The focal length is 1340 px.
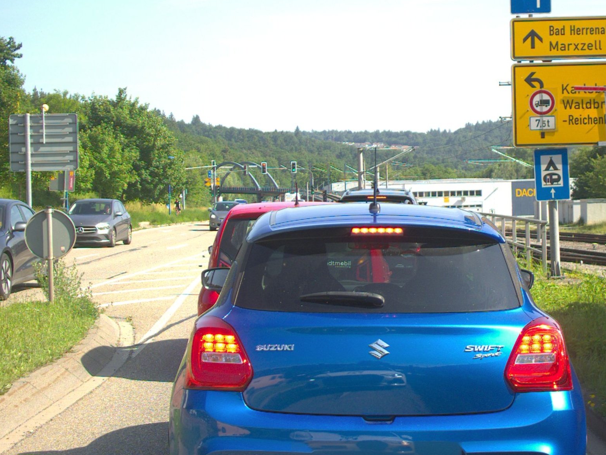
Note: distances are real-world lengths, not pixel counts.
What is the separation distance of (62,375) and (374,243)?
5.59 m

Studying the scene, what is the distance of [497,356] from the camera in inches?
208

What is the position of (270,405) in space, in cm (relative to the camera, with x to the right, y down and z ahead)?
(-13, 70, 528)

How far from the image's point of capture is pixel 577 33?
62.5 feet

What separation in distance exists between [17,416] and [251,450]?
4154 mm

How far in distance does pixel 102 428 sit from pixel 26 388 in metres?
1.04

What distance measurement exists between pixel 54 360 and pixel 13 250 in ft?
29.9

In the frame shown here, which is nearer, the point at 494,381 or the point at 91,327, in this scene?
the point at 494,381

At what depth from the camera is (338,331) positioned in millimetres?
5280

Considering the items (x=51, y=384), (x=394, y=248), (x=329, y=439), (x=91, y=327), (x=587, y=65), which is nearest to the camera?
(x=329, y=439)

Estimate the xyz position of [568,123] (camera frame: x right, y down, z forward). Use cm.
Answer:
(379, -148, 1908)

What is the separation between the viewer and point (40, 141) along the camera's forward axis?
60195 millimetres

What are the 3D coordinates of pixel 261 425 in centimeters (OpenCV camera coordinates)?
(-16, 77, 524)

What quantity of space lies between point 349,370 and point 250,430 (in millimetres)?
453

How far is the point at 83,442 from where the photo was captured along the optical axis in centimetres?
850

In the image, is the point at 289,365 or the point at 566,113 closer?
the point at 289,365

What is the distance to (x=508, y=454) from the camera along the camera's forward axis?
520cm

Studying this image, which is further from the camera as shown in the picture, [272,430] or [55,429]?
[55,429]

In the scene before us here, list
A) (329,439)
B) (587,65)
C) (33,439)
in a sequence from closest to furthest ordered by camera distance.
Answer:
(329,439), (33,439), (587,65)

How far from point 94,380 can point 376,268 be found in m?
6.06

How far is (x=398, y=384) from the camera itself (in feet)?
17.1

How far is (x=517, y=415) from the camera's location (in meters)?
5.23

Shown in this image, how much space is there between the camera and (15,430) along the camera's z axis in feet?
28.6
